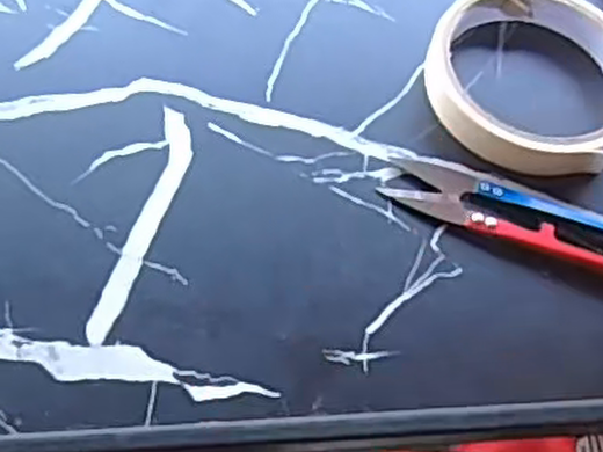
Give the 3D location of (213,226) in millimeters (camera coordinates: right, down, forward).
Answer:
(-33, -1, 325)

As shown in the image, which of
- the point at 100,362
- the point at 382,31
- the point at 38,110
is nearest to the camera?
the point at 100,362

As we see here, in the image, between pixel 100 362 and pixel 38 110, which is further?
pixel 38 110

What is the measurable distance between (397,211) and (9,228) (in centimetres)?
14.6

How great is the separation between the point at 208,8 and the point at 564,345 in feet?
0.660

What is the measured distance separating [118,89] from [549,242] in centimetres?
18.1

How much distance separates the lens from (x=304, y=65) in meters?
0.364

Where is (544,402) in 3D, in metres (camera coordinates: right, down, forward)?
(0.082, 0.058, 0.307)

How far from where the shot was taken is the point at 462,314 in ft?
1.047

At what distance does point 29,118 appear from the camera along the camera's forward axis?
1.111 feet

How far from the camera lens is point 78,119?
0.341 metres

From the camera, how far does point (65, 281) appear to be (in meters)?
0.308

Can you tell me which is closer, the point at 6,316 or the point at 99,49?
the point at 6,316

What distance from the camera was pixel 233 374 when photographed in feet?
0.985

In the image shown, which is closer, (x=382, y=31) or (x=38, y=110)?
(x=38, y=110)

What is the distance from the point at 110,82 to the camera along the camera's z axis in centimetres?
34.9

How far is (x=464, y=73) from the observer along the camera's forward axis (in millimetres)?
367

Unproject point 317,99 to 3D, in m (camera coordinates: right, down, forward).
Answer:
(0.006, -0.054, 0.356)

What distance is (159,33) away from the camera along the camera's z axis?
36.3 cm

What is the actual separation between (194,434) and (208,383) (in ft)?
0.055

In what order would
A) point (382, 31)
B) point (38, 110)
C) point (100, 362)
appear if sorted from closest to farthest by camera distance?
point (100, 362) → point (38, 110) → point (382, 31)

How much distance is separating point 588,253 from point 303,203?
0.357ft

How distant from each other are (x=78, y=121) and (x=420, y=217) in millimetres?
142
